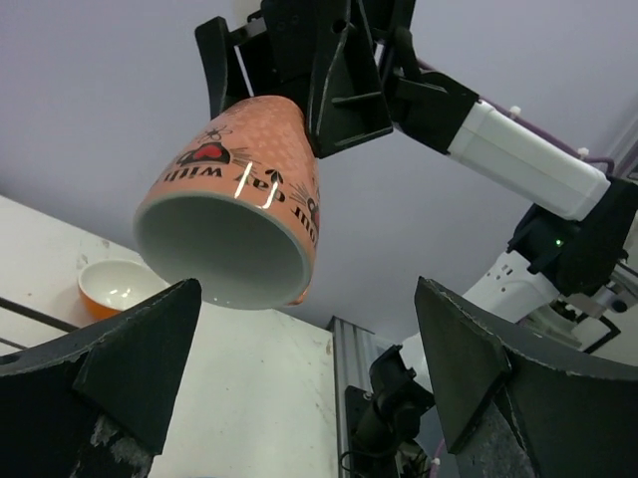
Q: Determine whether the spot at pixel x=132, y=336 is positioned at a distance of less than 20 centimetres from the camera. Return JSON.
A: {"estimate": true}
